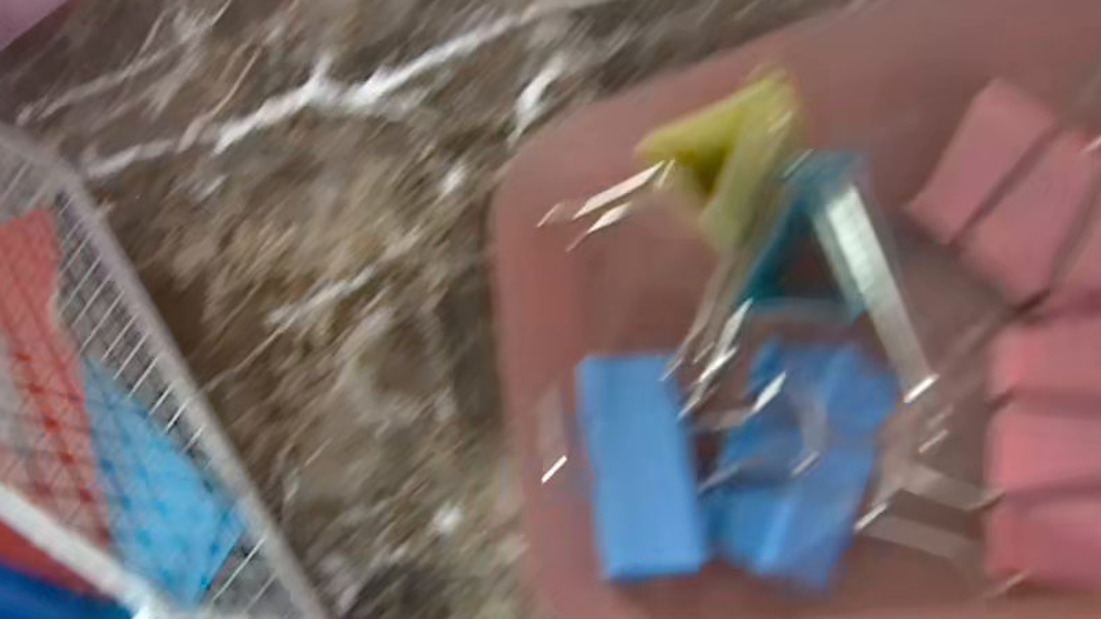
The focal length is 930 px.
[INFO] the blue clip near (648, 527) width across: 26 mm
